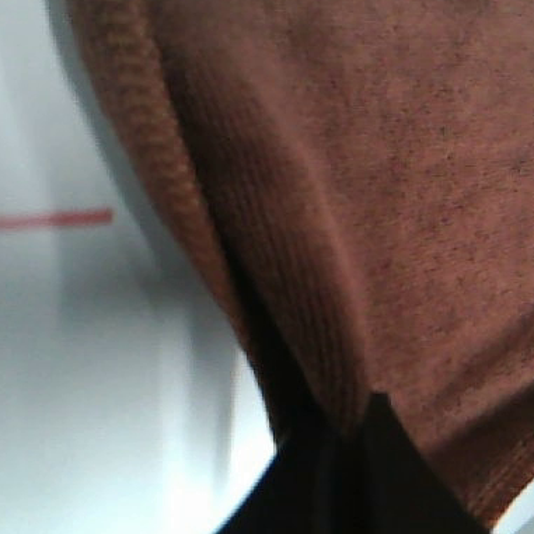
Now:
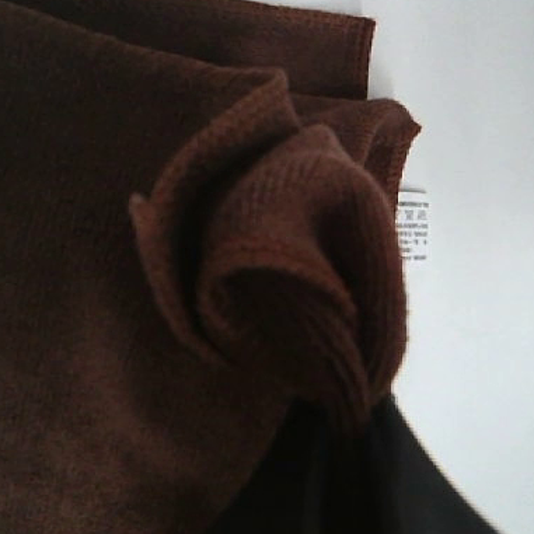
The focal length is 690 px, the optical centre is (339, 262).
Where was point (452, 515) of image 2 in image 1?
on the gripper
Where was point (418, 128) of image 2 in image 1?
out of view
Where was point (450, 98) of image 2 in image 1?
out of view
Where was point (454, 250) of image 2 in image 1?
out of view
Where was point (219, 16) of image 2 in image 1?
out of view
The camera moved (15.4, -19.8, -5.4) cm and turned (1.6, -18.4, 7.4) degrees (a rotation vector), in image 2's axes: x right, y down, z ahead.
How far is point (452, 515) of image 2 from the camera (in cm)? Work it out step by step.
Same point in image 1: it moves with the camera, so can't triangulate
Depth by eye ≈ 8.0 cm
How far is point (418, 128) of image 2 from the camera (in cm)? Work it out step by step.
Same point in image 1: out of view, so can't triangulate
Depth by eye ≈ 21.1 cm
